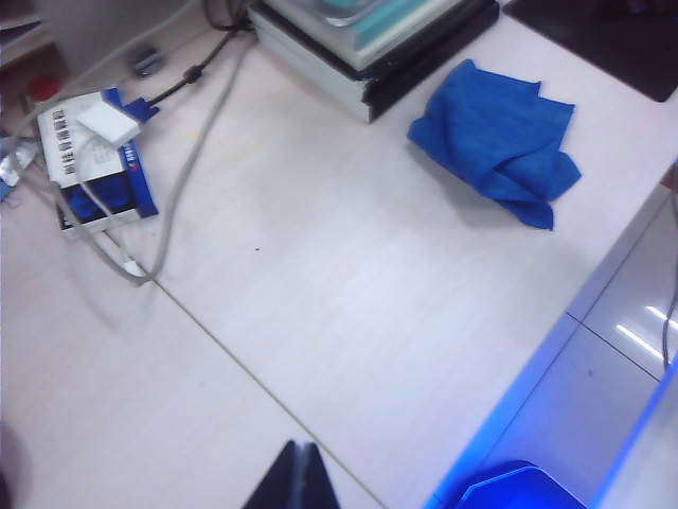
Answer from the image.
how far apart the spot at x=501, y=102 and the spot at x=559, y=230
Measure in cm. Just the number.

19.6

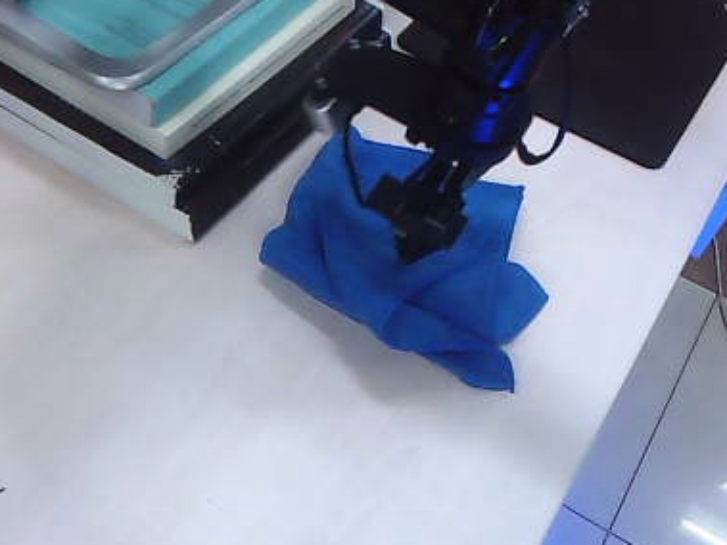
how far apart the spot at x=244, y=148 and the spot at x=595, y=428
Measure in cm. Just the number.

33.4

